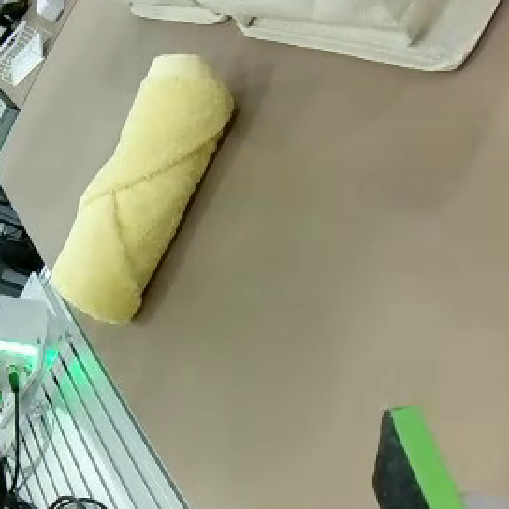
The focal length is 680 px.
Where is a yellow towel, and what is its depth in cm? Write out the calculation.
Pixel: (131, 208)
Edges: (82, 309), (203, 62)
Size in the image = √((203 - 82)² + (309 - 62)²) = 275 px
Physical size ≈ 21.7 cm
Distance = focal length · physical size / size in the image = 680 · 21.7 / 275 = 53.7 cm
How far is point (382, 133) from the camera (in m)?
0.407
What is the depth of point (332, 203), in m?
0.424
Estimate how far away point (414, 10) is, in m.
0.352
